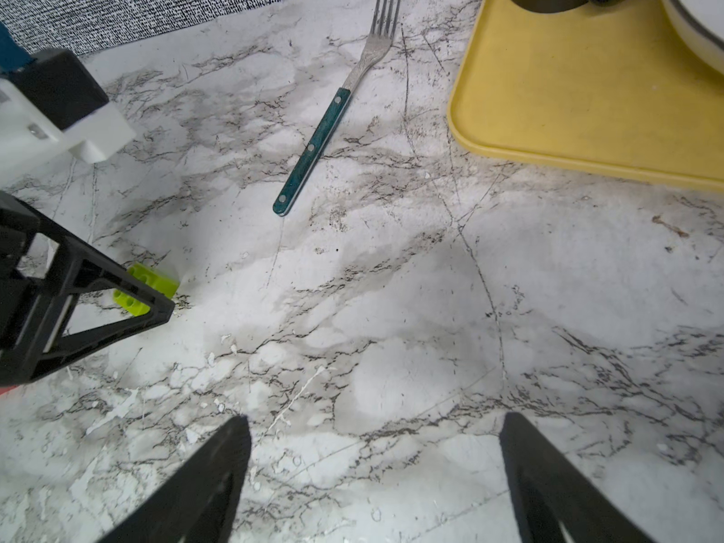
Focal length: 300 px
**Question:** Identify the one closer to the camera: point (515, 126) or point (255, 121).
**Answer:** point (515, 126)

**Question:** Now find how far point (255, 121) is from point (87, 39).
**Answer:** roughly 13.1 inches

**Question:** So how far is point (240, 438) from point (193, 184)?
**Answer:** roughly 10.2 inches

